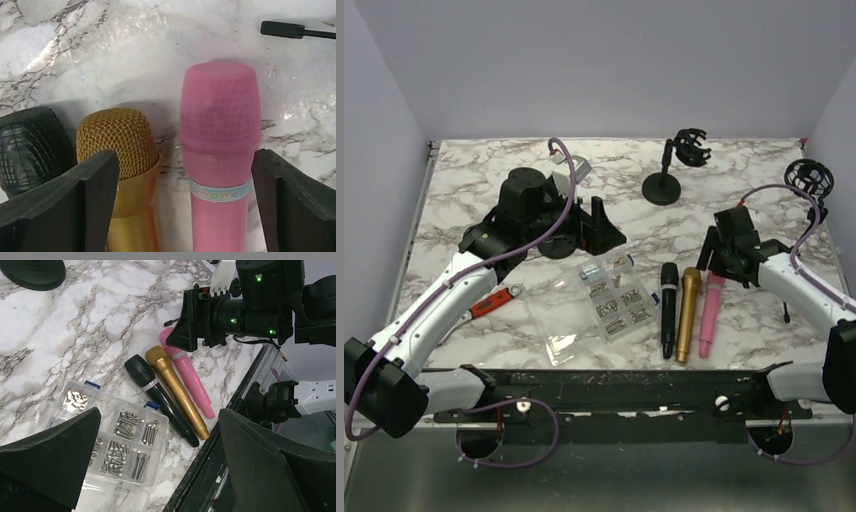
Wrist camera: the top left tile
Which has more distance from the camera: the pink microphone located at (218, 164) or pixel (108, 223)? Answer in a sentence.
In terms of distance to the camera, between pixel (108, 223) and the pink microphone located at (218, 164) the larger belongs to the pink microphone located at (218, 164).

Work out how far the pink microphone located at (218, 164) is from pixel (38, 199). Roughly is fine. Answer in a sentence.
The distance from the pink microphone located at (218, 164) to pixel (38, 199) is 101mm.

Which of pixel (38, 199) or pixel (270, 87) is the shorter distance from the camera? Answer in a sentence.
Out of pixel (38, 199) and pixel (270, 87), closest to the camera is pixel (38, 199).

